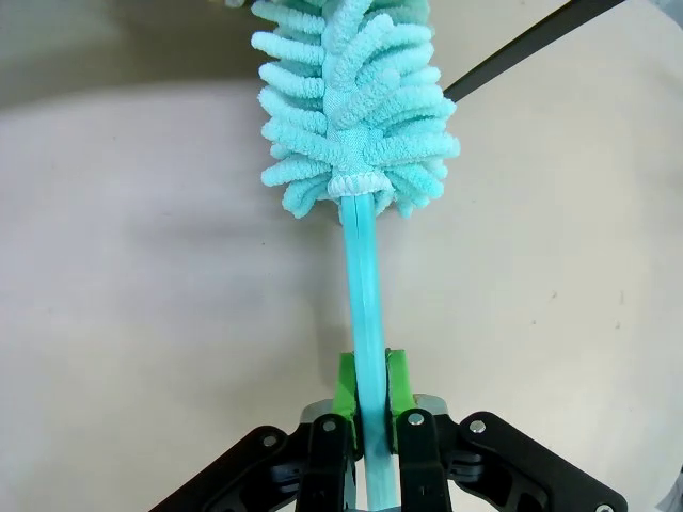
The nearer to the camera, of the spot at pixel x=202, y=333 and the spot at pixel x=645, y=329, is the spot at pixel x=202, y=333.
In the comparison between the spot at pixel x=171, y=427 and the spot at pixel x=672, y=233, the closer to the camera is the spot at pixel x=171, y=427.
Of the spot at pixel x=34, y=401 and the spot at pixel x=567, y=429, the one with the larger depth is the spot at pixel x=567, y=429.
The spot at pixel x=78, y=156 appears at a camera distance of 160 mm.
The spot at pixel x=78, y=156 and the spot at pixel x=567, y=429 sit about 368 mm from each other.
